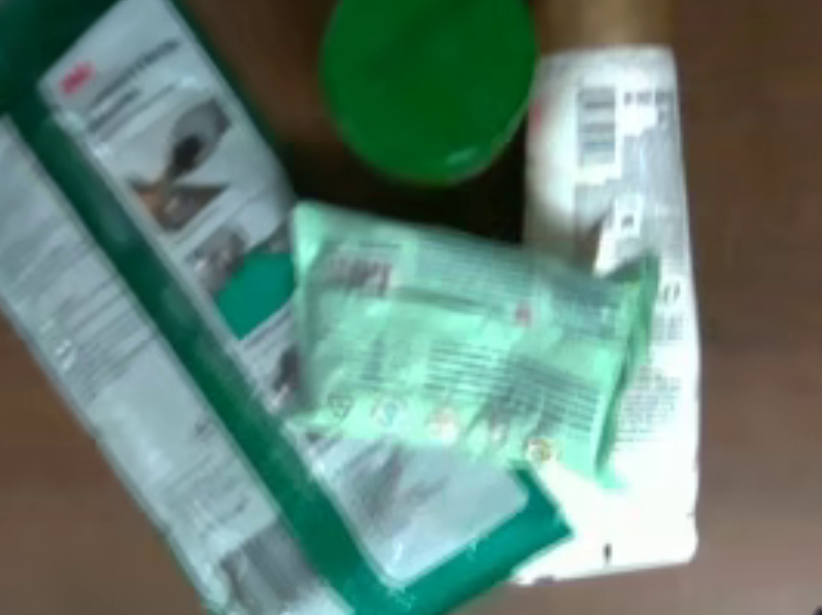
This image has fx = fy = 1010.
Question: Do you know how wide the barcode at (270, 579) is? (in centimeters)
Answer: 3.3 centimeters.

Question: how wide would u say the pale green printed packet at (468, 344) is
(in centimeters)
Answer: 7.0 centimeters.

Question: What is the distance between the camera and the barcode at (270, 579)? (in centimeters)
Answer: 38.8 centimeters.

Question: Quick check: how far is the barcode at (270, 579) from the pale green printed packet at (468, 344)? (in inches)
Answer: 5.0 inches.

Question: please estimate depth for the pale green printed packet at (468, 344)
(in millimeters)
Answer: 333 millimeters.

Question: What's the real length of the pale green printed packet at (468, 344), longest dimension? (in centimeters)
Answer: 11.4 centimeters.

